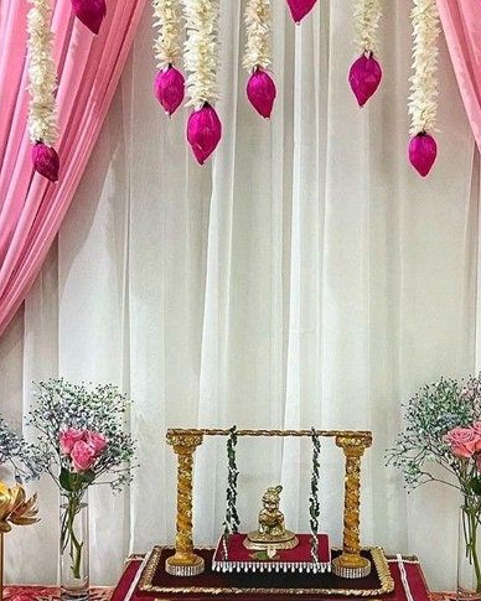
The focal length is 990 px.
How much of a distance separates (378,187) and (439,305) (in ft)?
0.86

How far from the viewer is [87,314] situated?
1.98 m

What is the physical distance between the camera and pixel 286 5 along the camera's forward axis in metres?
1.92

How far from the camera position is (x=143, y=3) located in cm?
190

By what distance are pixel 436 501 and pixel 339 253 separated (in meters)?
0.53

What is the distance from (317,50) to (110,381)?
30.2 inches

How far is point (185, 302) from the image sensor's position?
6.50 feet

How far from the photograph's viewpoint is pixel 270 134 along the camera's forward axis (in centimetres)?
195

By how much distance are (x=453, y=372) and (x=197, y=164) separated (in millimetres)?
654

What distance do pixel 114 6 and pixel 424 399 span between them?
0.96 m

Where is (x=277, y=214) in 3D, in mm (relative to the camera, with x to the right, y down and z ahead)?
(72, -169, 1956)

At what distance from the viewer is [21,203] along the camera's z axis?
192cm

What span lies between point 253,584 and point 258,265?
608 millimetres

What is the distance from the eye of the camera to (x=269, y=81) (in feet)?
5.66

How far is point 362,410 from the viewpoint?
1.94m

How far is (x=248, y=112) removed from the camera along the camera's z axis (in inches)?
77.0

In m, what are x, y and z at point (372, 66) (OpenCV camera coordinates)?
(0.24, -0.42, 1.75)

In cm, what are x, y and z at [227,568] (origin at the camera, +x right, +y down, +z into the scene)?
(-2, 46, 175)
